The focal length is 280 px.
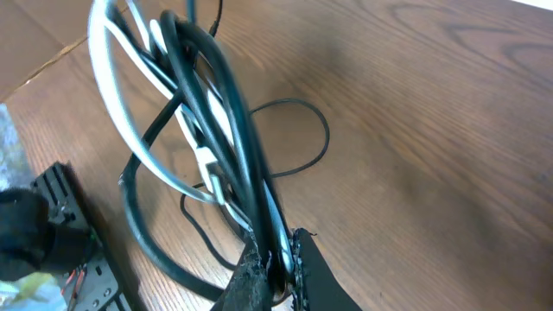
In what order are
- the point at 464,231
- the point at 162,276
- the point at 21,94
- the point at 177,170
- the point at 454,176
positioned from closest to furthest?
the point at 464,231 → the point at 454,176 → the point at 162,276 → the point at 177,170 → the point at 21,94

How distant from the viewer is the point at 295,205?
0.385 meters

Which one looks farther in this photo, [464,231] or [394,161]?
[394,161]

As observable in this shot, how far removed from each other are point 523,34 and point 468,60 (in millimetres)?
90

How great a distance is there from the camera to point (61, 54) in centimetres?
73.0

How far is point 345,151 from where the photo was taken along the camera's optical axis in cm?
40.5

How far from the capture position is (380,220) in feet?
1.143

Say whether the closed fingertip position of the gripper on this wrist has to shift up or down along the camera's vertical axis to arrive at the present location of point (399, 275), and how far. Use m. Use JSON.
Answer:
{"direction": "down", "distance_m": 0.102}

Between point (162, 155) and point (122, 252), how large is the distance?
6.51 inches

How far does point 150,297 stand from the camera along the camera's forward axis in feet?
1.228

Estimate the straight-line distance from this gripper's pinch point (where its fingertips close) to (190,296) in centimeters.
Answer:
32.5

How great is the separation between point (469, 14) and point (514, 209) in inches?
13.43

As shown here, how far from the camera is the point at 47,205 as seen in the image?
13.89 inches

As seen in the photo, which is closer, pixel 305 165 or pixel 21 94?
pixel 305 165

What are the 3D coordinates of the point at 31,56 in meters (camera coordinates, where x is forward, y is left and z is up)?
(0.696, 0.608, 0.245)

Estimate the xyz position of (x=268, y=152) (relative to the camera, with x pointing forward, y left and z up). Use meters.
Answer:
(0.436, 0.009, 0.002)

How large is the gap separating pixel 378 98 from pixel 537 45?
0.241 m

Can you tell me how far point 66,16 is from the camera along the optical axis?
695mm

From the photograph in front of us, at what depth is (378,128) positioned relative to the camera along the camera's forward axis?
1.343 feet

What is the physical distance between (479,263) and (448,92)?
24.0 centimetres

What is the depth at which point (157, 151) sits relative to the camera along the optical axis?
494 millimetres

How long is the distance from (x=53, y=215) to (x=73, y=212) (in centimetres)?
3.7

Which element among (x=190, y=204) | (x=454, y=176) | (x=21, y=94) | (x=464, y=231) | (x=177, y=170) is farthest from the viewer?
(x=21, y=94)

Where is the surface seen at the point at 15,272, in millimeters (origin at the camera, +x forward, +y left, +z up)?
(307, 285, -131)

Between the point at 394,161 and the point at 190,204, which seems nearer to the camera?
the point at 394,161

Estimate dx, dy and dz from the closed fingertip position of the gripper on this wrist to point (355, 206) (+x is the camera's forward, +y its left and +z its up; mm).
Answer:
(270, -106, -33)

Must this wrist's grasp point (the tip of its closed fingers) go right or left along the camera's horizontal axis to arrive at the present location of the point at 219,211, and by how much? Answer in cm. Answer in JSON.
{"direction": "left", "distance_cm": 7.9}
